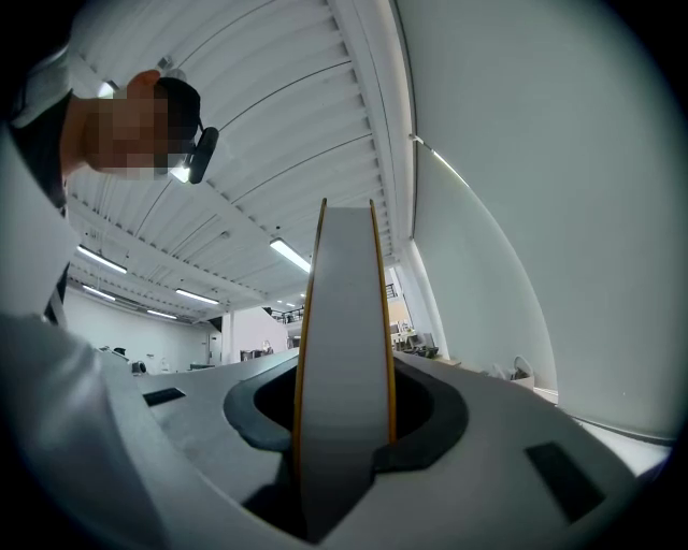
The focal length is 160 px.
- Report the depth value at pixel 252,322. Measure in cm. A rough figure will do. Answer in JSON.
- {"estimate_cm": 471}
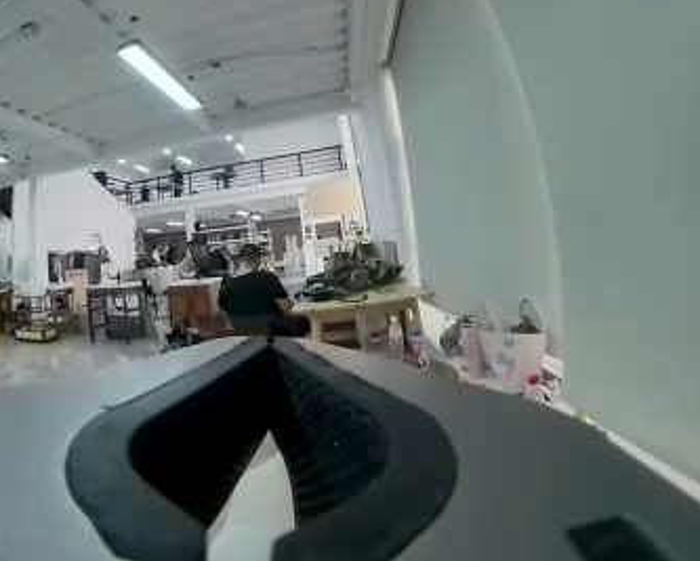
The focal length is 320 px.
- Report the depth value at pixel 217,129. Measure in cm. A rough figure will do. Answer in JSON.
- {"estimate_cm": 334}
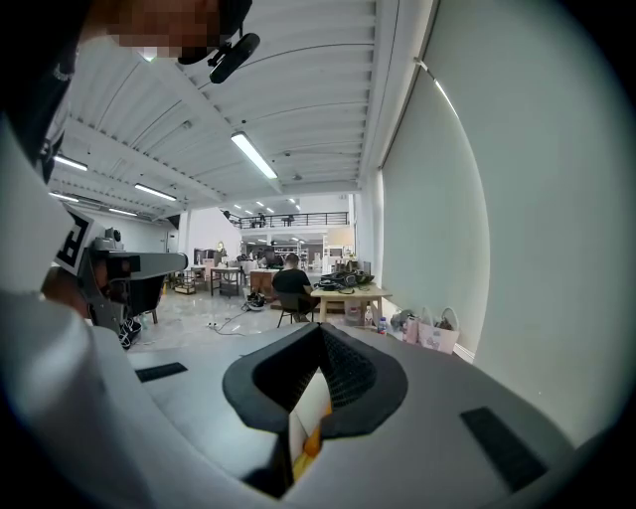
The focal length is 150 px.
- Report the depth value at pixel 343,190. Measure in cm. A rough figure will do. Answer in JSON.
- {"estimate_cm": 328}
